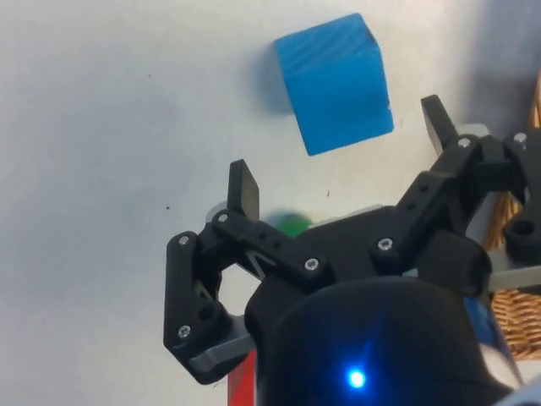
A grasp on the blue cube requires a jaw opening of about five centimetres.
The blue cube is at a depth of twenty-six centimetres.
